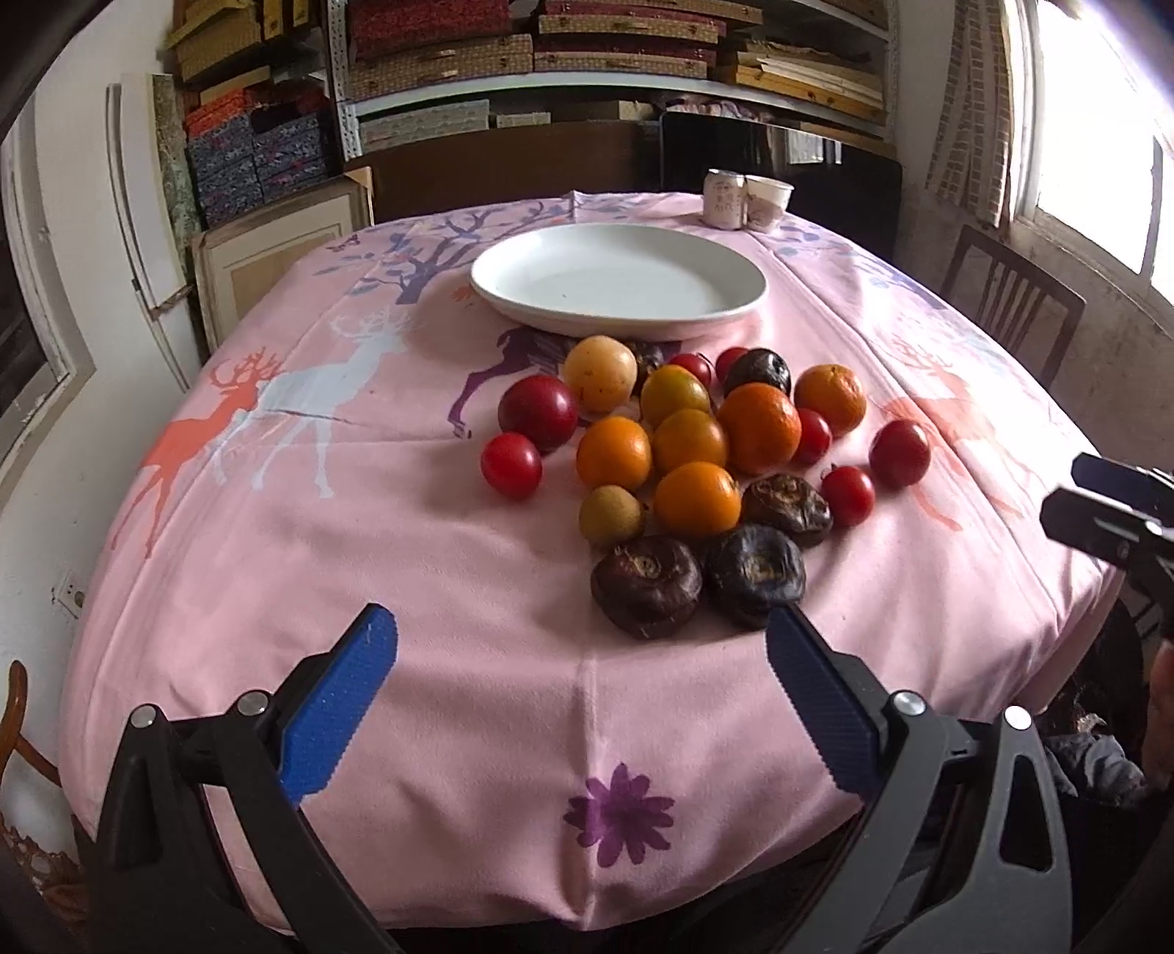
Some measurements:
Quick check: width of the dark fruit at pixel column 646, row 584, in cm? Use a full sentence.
The physical width of the dark fruit at pixel column 646, row 584 comes out to 4.0cm.
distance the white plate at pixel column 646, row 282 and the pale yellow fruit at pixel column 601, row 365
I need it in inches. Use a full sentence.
A string stretched from the white plate at pixel column 646, row 282 to the pale yellow fruit at pixel column 601, row 365 would measure 7.9in.
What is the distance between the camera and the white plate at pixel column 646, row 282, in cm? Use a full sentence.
The white plate at pixel column 646, row 282 sits 38.9cm from the camera.
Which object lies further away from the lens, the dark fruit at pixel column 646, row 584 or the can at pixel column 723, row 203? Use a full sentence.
Of the two, the dark fruit at pixel column 646, row 584 and the can at pixel column 723, row 203, the farther is the can.
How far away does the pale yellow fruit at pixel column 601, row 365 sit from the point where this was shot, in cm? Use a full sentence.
From where the picture was taken, the pale yellow fruit at pixel column 601, row 365 is about 24.0cm away.
